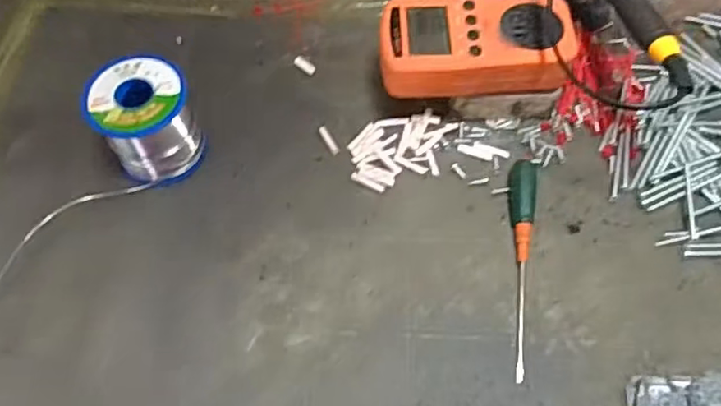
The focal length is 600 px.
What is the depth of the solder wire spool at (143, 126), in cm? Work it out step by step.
Opposite edges: (143, 55), (143, 182)
Actual span across the line of sight ≈ 8.8 cm
Span in pixels = 182 - 55 = 127 px
Depth = focal length × actual span / span in pixels = 600 × 8.8 / 127 = 41.6 cm
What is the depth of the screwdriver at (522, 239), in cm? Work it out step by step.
Opposite edges: (522, 159), (522, 381)
Actual span across the line of sight ≈ 14.5 cm
Span in pixels = 381 - 159 = 222 px
Depth = focal length × actual span / span in pixels = 600 × 14.5 / 222 = 39.2 cm
